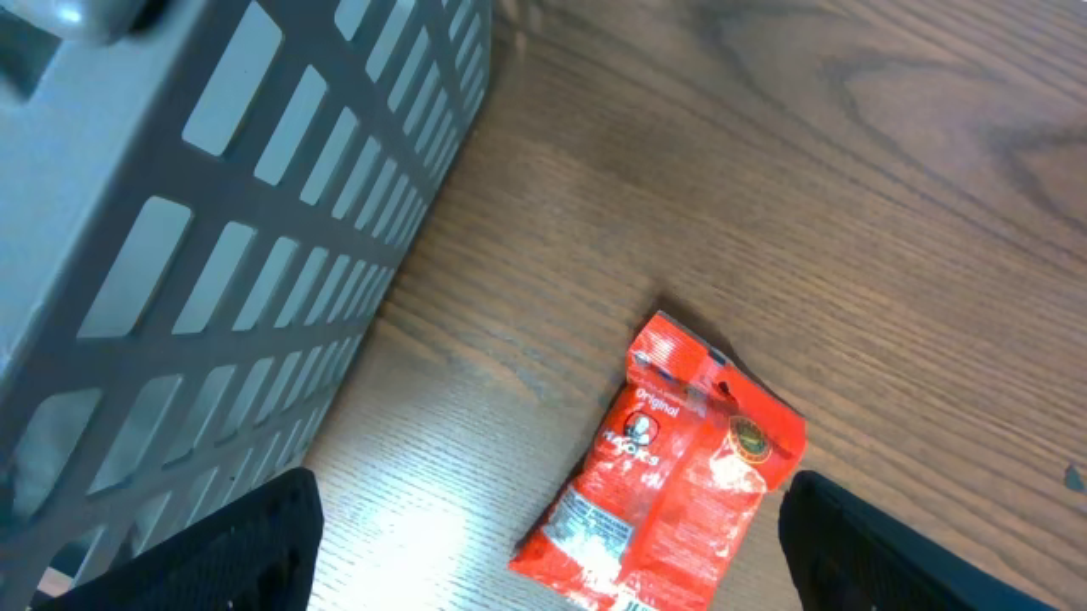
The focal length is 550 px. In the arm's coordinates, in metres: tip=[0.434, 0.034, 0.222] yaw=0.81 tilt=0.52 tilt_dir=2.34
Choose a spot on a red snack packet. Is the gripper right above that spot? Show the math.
Red snack packet: pixel (671, 467)
Going straight down, the gripper lands at: (535, 390)
Gap right in the picture ≈ 0.072 m
Gap up in the picture ≈ -0.038 m
Picture right, in the arm's axes = (cos(yaw), sin(yaw)) = (cos(0.81), sin(0.81)) = (0.689, 0.724)
Picture up, in the arm's axes = (-sin(yaw), cos(yaw)) = (-0.724, 0.689)
Move = gap right × picture right + gap up × picture up = 0.072 × (0.689, 0.724) + (-0.038) × (-0.724, 0.689) = (0.077, 0.026) m
Target = tip + move = (0.434, 0.034) + (0.077, 0.026) = (0.511, 0.060) m
Length of the move = √(0.077² + 0.026²) = 0.081 m
Lined up (within 0.02 m)? 0.081 ≥ 0.02, so no
